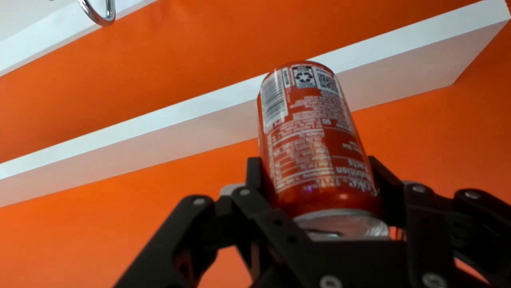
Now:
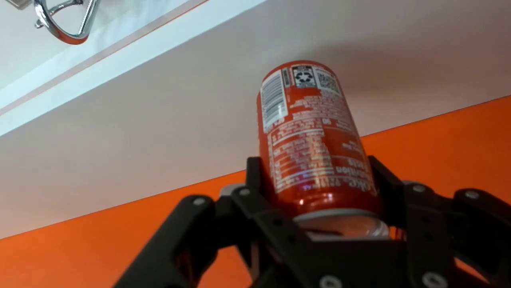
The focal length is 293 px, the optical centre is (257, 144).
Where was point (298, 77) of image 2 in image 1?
moved
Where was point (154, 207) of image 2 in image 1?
[207, 161]
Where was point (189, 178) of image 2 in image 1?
[236, 141]
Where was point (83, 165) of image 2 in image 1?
[175, 142]
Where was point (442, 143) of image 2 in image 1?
[402, 117]
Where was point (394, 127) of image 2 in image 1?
[375, 105]
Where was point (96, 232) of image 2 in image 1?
[160, 180]
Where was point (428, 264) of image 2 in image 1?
on the gripper
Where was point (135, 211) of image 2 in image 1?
[191, 164]
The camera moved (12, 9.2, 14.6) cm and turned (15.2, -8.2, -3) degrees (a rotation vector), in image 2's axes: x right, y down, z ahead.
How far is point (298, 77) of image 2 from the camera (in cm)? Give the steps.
Same point in image 1: it moved, so can't triangulate
Depth by eye ≈ 16.9 cm
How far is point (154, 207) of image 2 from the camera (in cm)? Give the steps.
Same point in image 1: (207, 161)
Lens distortion: small
Corrected for the turn = (207, 161) rotated by (-15.2, 8.2, 3) degrees = (245, 240)
Parallax in x = 245 - 154 = 91 px
Pixels from centre = 245 - 257 = -12 px
Depth = (focal length * move right - pixels from centre * move ahead) / parallax = (293 * 12 - (-12) * 14.6) / 91 = (3516 - (-175.2)) / 91 = 3691.2 / 91 = 40.6 cm
